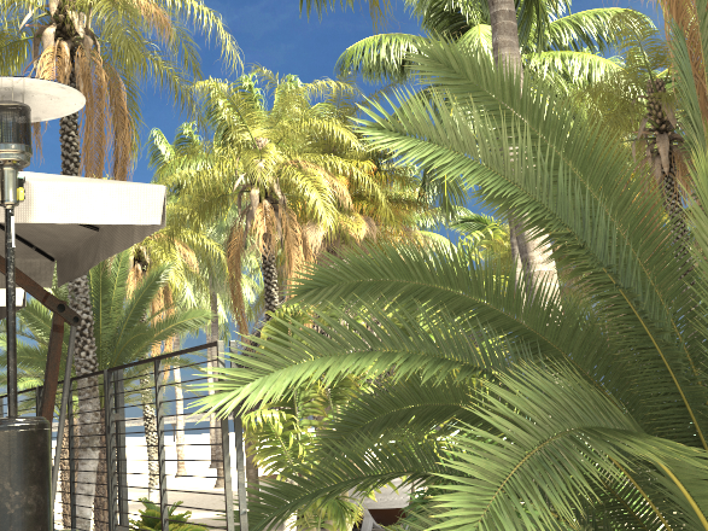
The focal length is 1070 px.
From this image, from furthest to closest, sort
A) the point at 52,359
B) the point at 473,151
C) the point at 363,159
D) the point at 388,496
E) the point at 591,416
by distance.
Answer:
the point at 363,159
the point at 388,496
the point at 52,359
the point at 473,151
the point at 591,416

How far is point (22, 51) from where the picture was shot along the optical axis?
818 inches

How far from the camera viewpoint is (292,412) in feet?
46.7

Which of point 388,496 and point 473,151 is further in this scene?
point 388,496

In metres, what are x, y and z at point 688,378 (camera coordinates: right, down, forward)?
(1.45, 0.49, 4.83)

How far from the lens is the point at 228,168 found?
22.4 metres

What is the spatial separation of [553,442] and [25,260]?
194 inches

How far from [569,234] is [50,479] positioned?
2448mm

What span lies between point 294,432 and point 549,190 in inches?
379

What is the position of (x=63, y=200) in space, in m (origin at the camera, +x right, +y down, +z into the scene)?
(-1.44, -0.32, 5.22)

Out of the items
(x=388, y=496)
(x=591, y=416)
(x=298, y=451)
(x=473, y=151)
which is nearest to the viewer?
(x=591, y=416)

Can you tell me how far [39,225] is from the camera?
6.73 m

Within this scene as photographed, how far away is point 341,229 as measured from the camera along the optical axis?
23376 millimetres

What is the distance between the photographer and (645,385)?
17.9ft

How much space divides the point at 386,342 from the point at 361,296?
1.18 m

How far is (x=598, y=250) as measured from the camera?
190 inches

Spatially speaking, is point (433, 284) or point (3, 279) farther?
point (3, 279)

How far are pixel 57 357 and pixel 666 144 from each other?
16569mm

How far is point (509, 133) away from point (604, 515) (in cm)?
192

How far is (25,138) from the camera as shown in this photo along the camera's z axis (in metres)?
4.64

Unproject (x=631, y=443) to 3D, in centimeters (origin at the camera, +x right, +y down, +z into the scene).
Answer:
(91, 58, 363)

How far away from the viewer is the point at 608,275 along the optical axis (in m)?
4.84

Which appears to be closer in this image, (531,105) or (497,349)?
(497,349)
